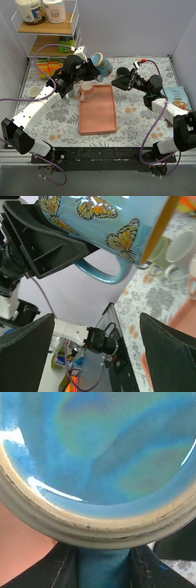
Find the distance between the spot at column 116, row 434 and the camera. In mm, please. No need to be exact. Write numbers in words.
One hundred two millimetres
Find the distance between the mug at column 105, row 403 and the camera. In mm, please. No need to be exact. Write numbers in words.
One hundred two millimetres
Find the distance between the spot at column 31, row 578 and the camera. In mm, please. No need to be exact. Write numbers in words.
Ninety millimetres
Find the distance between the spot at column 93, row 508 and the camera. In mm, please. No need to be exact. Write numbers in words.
Ninety-nine millimetres
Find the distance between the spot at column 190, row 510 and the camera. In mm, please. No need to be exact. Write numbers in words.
Ninety-nine millimetres
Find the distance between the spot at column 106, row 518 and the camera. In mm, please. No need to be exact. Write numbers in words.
Ninety-seven millimetres
